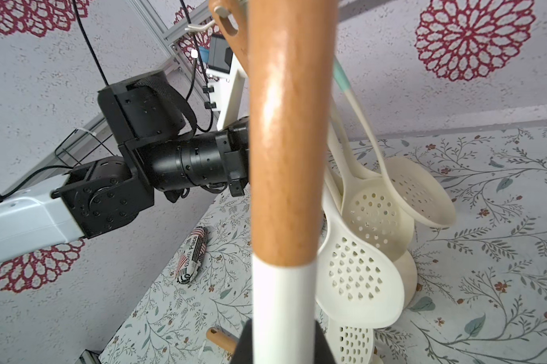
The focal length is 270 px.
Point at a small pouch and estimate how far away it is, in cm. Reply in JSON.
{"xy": [193, 256], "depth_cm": 67.5}
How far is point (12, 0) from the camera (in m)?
0.584
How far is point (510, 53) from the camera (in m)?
0.459
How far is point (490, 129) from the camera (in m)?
0.520
